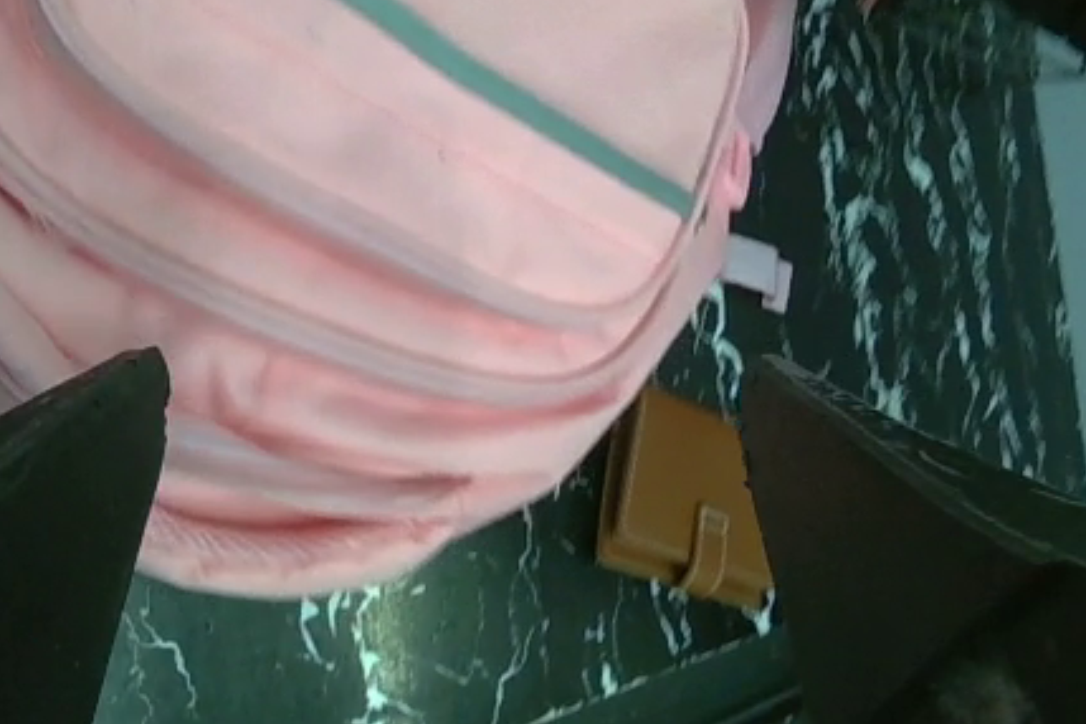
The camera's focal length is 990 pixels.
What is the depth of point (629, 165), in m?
0.309
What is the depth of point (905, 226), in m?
0.599
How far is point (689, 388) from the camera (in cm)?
46.8
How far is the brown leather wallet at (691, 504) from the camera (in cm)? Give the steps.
True size ≈ 7.8 cm
Edge pixels: (680, 586), (704, 411)
Size in pixels = √((704 - 680)² + (586 - 411)²) = 177 px
Depth = focal length · true size / size in pixels = 990 · 7.8 / 177 = 43.6 cm
